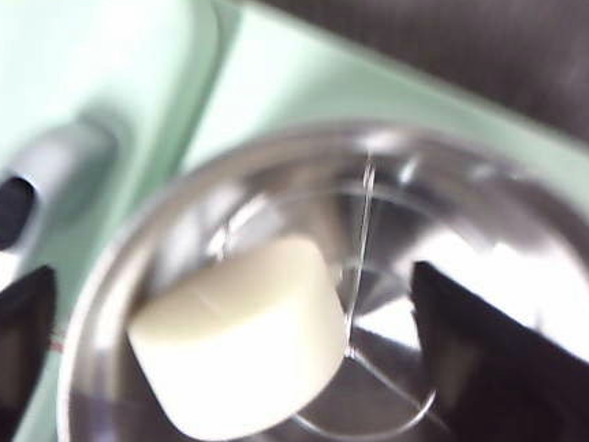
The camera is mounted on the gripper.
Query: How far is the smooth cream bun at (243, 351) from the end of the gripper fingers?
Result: 4.3 cm
